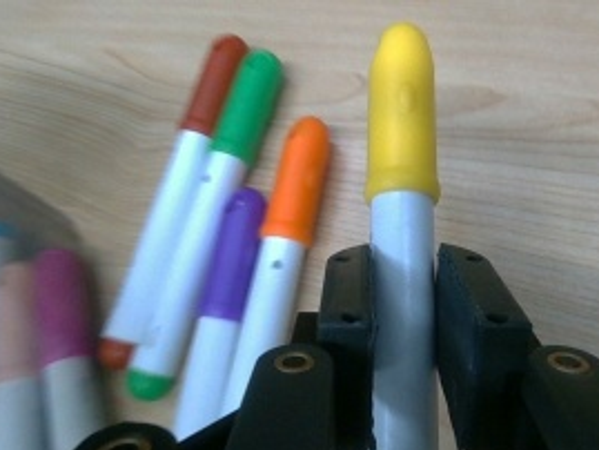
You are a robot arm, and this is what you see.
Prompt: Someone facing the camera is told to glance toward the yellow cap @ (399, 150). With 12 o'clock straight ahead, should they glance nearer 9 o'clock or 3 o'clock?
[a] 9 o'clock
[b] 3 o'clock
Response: a

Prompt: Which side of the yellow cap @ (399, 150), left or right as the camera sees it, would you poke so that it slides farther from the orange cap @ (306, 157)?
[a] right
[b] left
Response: b

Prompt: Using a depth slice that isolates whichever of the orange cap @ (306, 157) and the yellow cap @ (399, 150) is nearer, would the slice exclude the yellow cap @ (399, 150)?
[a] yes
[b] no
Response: b

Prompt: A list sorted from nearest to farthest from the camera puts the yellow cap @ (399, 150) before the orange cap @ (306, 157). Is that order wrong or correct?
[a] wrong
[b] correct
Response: b

